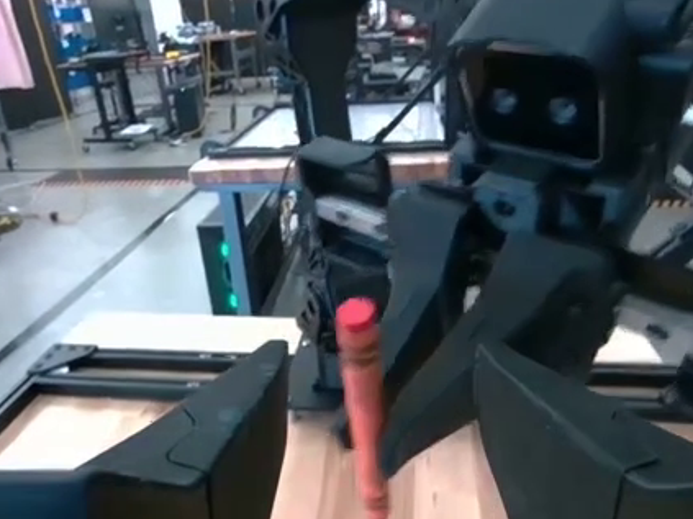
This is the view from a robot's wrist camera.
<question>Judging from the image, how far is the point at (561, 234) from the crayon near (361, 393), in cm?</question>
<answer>8.8 centimeters</answer>
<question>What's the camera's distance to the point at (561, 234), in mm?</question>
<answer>170 millimeters</answer>
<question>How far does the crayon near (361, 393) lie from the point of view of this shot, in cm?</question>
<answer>12.7 centimeters</answer>
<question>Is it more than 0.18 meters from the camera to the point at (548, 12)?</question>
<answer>nope</answer>
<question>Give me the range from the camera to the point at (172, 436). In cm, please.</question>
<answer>6.4 centimeters</answer>
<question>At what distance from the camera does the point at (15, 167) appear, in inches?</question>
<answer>198.0 inches</answer>
